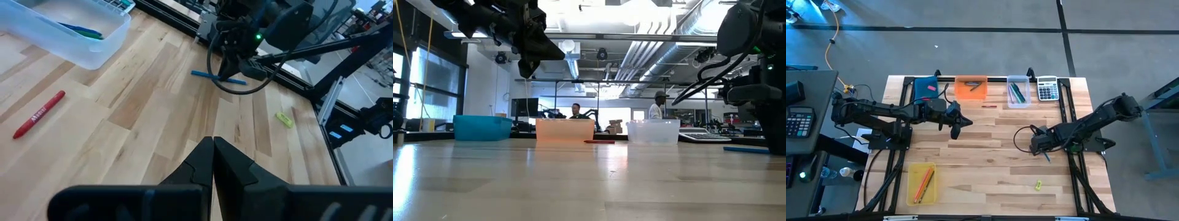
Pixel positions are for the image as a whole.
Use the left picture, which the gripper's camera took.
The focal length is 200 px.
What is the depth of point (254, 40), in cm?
38.0
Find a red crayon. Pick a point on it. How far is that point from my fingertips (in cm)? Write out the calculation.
Where the fingertips would meet: pixel (216, 146), depth ~ 11.0 cm
Red crayon: pixel (38, 115), depth ~ 24.8 cm
Ahead = object depth - fingertip depth = 24.8 - 11.0 = 13.8 cm
Right of the fingertips ~ -21.0 cm
Down from the fingertips ~ -1.5 cm
Total distance = sqrt(ahead**2 + right**2 + down**2) = sqrt(13.8**2 + (-21.0)**2 + (-1.5)**2) = 25.2 cm
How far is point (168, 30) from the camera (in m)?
0.535
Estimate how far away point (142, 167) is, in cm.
26.8
